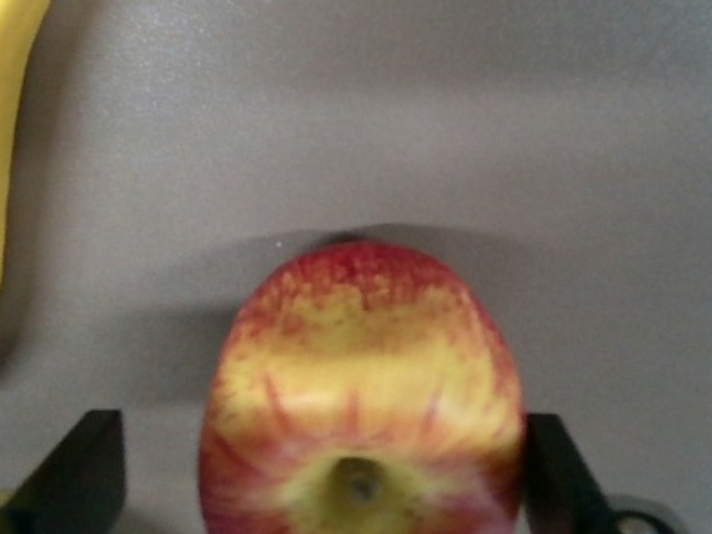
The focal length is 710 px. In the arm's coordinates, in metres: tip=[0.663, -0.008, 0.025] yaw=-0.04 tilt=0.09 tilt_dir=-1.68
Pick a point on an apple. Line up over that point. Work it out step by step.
Apple: pixel (362, 456)
Going straight down, the gripper lands at: (323, 453)
Offset right in the picture ≈ 0.010 m
Offset up in the picture ≈ 0.020 m
Picture right, in the arm's axes = (cos(yaw), sin(yaw)) = (cos(-0.04), sin(-0.04)) = (0.999, -0.040)
Picture up, in the arm's axes = (-sin(yaw), cos(yaw)) = (0.040, 0.999)
Move = offset right × picture right + offset up × picture up = 0.010 × (0.999, -0.040) + 0.020 × (0.040, 0.999) = (0.011, 0.020) m
Goal = tip + move = (0.663, -0.008) + (0.011, 0.020) = (0.674, 0.012) m
Distance to move = √(0.011² + 0.020²) = 0.023 m
Already lined up (within 0.02 m)? 0.023 ≥ 0.02, so no
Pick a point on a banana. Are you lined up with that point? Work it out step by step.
Banana: pixel (0, 51)
Going straight down, the gripper lands at: (323, 453)
Offset right in the picture ≈ -0.065 m
Offset up in the picture ≈ 0.093 m
Picture right, in the arm's axes = (cos(yaw), sin(yaw)) = (cos(-0.04), sin(-0.04)) = (0.999, -0.040)
Picture up, in the arm's axes = (-sin(yaw), cos(yaw)) = (0.040, 0.999)
Move = offset right × picture right + offset up × picture up = -0.065 × (0.999, -0.040) + 0.093 × (0.040, 0.999) = (-0.061, 0.096) m
Goal = tip + move = (0.663, -0.008) + (-0.061, 0.096) = (0.602, 0.088) m
Distance to move = √((-0.061)² + 0.096²) = 0.114 m
Lined up (within 0.02 m)? 0.114 ≥ 0.02, so no
